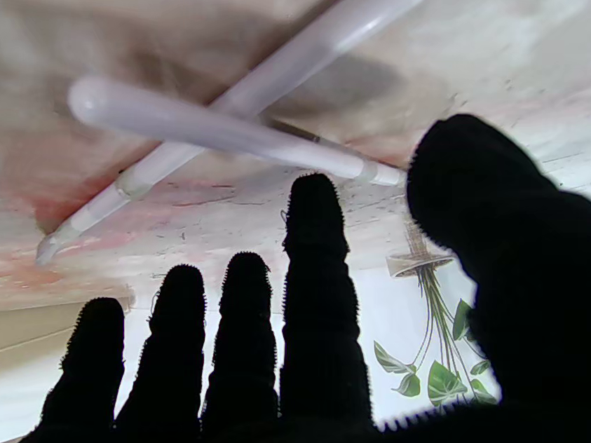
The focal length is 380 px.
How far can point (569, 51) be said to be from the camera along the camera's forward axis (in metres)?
0.104

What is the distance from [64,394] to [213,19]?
0.112 meters

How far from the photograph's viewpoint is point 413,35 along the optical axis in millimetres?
82

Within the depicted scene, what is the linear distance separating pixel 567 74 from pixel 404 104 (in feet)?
0.148

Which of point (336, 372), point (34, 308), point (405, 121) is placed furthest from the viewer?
point (34, 308)

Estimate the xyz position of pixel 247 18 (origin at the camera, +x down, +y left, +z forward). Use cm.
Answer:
(-3.6, 0.9, 6.8)

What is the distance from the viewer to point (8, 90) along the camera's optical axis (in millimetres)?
70

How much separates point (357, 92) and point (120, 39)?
0.058 metres

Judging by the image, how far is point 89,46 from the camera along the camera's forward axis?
64 mm

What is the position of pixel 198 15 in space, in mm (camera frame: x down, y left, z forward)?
(-35, 17, 64)

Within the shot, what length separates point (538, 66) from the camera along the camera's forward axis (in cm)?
10.8

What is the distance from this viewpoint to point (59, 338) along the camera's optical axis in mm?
403

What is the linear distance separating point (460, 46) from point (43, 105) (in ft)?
0.304

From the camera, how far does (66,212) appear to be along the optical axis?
0.146 metres

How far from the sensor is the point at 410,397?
672mm

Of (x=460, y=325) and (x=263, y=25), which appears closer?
(x=263, y=25)

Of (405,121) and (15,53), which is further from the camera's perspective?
(405,121)

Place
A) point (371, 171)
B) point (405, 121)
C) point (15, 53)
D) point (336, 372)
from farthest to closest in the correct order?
point (371, 171)
point (405, 121)
point (336, 372)
point (15, 53)

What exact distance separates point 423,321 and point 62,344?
1.956 ft

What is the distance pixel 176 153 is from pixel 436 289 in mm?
758

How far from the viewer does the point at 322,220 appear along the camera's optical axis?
0.127 m

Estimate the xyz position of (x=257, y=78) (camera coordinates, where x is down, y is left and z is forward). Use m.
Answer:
(-0.030, 0.008, 0.082)

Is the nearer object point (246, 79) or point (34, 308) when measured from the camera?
point (246, 79)
